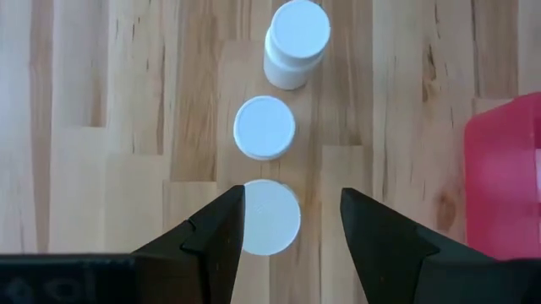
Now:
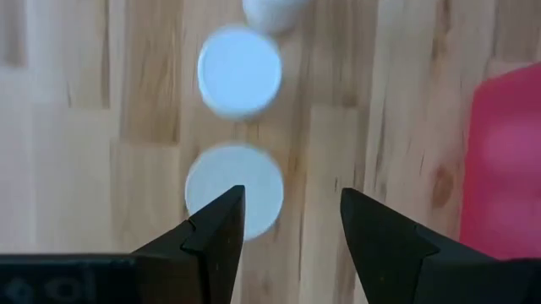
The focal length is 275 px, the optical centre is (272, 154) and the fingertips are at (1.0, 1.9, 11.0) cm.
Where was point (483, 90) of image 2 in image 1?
[473, 124]
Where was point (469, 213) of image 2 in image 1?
[474, 234]
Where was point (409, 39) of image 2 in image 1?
[401, 86]
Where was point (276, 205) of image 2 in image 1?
[295, 227]
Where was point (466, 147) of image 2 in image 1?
[464, 175]
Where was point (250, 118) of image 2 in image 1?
[273, 158]
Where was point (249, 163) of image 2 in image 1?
[273, 194]
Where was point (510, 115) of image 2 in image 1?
[494, 145]
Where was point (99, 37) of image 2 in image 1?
[156, 99]
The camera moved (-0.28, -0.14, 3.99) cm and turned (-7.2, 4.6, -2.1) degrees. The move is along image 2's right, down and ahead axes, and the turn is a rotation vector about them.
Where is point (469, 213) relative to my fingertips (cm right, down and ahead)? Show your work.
In image 1: (474, 234)
Lens distortion: small
Without the rotation = (474, 234) rotated by (7.2, -4.6, 2.1) degrees = (435, 201)
Disparity in x = 435 - 469 = -34 px
Pixels from centre = 435 - 272 = 163 px
Depth = (focal length * move right - pixels from centre * move ahead) / disparity = (275 * (-0.28) - 163 * 3.99) / (-34) = (-77 - 650.37) / (-34) = -727.37 / (-34) = 21.4 cm
Right of the camera ≈ 15.6 cm
Down from the camera ≈ 4.6 cm
Offset = (right, down, depth) - fingertips = (15.6, 4.6, 21.4) - (1.0, 1.9, 11.0) = (14.6, 2.7, 10.4) cm
Would the fingertips close on that exact spot? no
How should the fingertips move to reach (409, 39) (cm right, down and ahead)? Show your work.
In image 1: (401, 86)
Lens distortion: small
Without the rotation = (401, 86) rotated by (7.2, -4.6, 2.1) degrees = (382, 56)
Disparity in x = 382 - 409 = -27 px
Pixels from centre = 382 - 272 = 110 px
Depth = (focal length * move right - pixels from centre * move ahead) / disparity = (275 * (-0.28) - 110 * 3.99) / (-27) = (-77 - 438.9) / (-27) = -515.9 / (-27) = 19.1 cm
Right of the camera = (x - centre x) * depth / focal length = (409 - 272) * 19.1 / 275 = 9.5 cm
Down from the camera = (y - centre y) * depth / focal length = (39 - 154) * 19.1 / 275 = -8.0 cm
Offset = (right, down, depth) - fingertips = (9.5, -8.0, 19.1) - (1.0, 1.9, 11.0) = (8.5, -9.9, 8.1) cm
Would the fingertips close on that exact spot? no
